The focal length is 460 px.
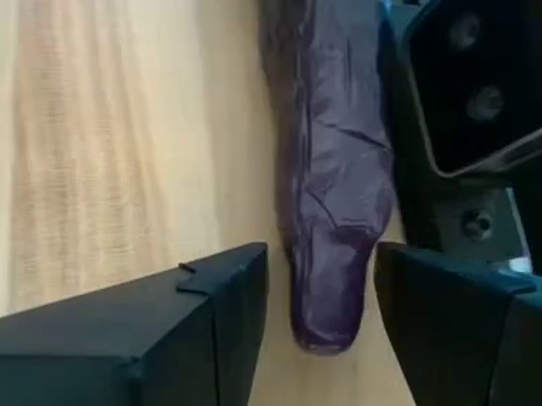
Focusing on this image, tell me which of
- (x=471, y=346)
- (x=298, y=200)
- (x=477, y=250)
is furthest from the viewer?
(x=477, y=250)

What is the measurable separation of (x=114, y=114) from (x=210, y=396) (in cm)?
8.3

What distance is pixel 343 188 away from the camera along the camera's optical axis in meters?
0.10

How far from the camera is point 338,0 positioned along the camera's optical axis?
0.364 ft

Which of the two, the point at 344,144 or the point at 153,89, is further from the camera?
the point at 153,89

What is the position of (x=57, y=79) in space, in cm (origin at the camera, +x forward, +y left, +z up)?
(12.0, 5.6, 3.3)

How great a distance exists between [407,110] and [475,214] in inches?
1.31

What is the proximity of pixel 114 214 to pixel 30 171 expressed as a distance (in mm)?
23

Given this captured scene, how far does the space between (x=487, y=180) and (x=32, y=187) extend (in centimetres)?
11.1

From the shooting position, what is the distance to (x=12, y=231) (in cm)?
10.6

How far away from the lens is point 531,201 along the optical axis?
108mm

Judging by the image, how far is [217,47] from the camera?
13.4cm

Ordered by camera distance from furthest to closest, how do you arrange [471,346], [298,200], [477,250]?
[477,250] → [298,200] → [471,346]

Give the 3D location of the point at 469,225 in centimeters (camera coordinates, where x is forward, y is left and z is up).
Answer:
(12.1, -5.2, -0.6)

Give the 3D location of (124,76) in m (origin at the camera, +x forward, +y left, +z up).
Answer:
(0.125, 0.040, 0.035)

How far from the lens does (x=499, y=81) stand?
0.321 feet

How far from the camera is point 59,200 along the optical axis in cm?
11.1

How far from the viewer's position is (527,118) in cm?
9.2

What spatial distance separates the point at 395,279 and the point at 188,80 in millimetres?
77

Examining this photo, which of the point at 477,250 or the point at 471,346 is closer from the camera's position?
the point at 471,346

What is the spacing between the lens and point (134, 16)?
13.0 centimetres

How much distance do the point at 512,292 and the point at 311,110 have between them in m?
0.06

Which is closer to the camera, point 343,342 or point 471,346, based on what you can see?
point 471,346
